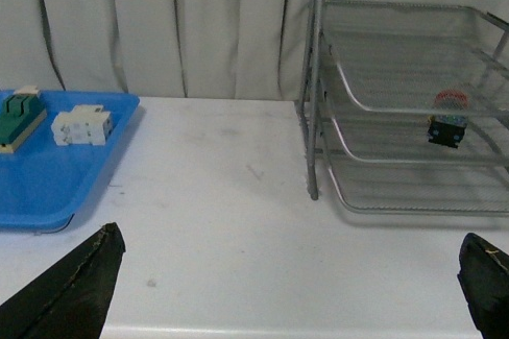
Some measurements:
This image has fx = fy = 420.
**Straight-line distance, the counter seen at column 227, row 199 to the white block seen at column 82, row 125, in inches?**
9.9

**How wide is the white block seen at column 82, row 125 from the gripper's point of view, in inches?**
3.4

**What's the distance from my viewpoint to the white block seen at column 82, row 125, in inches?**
23.9

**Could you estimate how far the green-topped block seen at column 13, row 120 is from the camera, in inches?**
24.4

